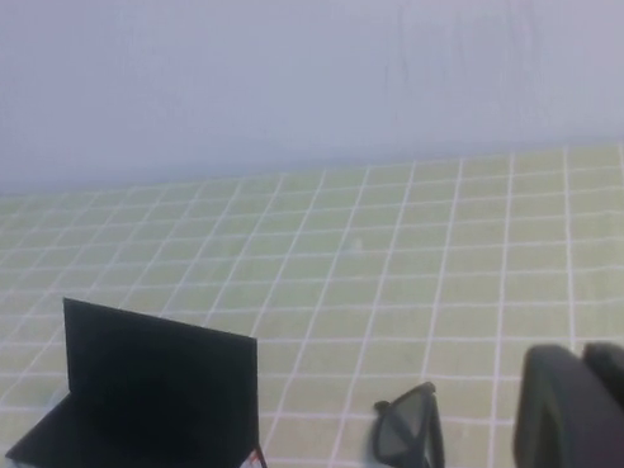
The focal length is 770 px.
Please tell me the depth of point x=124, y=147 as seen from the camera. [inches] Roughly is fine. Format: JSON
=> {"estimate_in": 37}
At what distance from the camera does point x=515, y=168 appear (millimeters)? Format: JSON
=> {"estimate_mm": 787}
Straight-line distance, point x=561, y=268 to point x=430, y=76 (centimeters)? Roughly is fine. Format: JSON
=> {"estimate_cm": 25}
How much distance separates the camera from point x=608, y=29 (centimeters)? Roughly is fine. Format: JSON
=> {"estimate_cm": 71}
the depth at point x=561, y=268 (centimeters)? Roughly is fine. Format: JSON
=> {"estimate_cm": 63}
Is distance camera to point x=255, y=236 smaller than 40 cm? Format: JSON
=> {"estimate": false}
